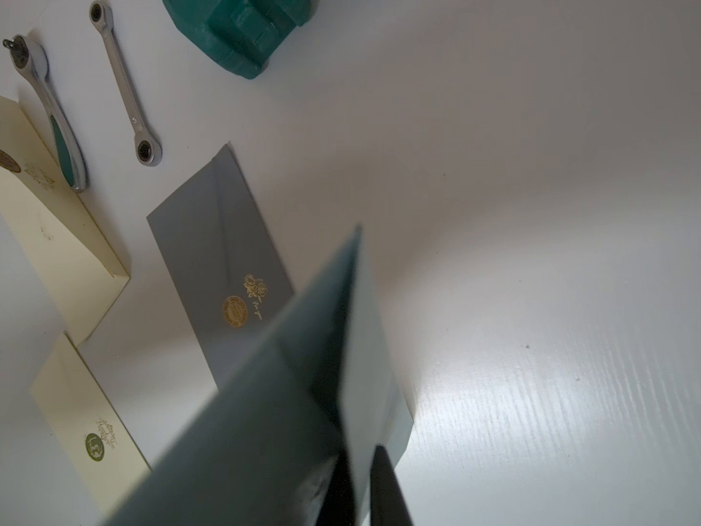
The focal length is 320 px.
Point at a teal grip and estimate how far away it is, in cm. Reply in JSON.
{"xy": [59, 139], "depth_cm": 31.8}
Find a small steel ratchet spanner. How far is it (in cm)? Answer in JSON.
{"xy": [133, 111], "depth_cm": 28.8}
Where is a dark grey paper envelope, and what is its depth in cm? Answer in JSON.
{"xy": [217, 248], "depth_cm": 27.6}
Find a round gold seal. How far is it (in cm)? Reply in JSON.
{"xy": [233, 308], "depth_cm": 27.6}
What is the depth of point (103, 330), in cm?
34.0
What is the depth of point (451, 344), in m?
0.216
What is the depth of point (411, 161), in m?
0.213
